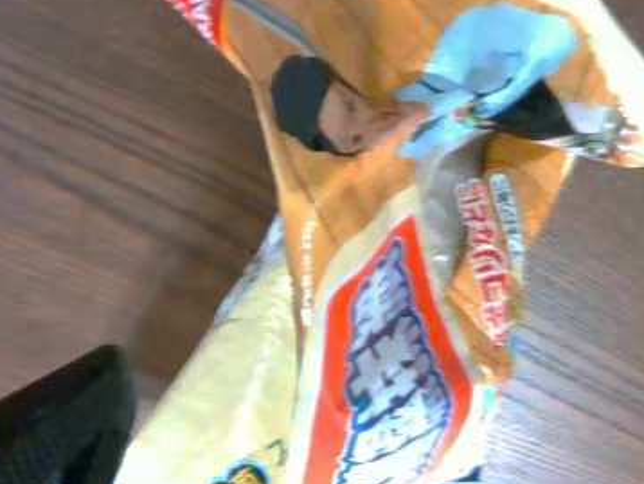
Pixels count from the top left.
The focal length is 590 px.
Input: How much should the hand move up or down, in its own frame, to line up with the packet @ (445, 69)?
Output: Up 1.7 inches
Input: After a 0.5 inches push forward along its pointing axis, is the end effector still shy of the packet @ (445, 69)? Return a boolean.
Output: True
